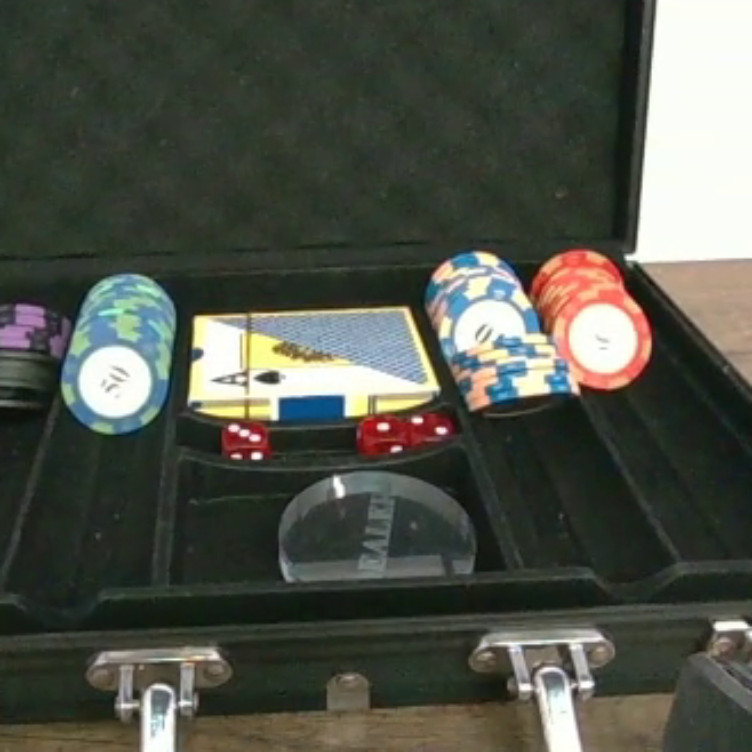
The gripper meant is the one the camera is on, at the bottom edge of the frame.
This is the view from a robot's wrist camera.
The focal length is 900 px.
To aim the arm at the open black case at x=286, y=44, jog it 0.014 m right and 0.048 m up.
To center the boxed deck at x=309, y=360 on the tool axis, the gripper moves 0.022 m right and 0.060 m down.
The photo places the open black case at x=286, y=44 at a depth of 0.362 m.
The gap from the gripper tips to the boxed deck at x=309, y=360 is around 0.252 m.
